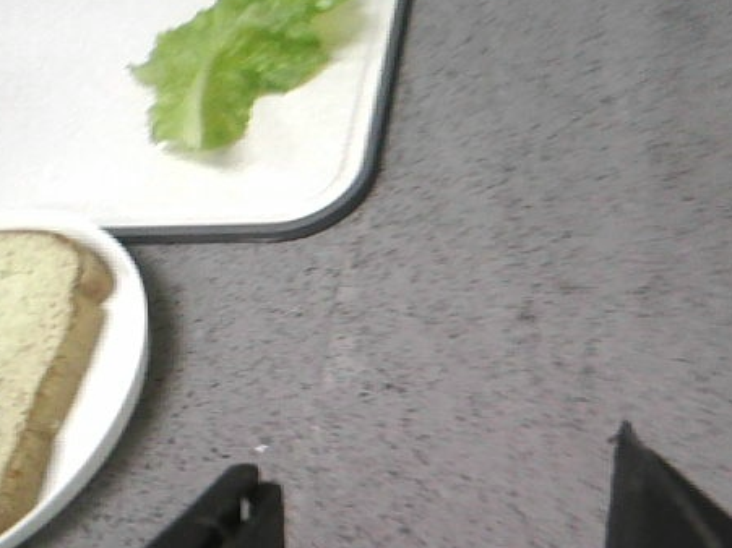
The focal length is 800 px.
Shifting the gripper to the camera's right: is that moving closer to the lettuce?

no

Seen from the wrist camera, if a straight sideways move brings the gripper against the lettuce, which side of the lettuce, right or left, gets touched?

right

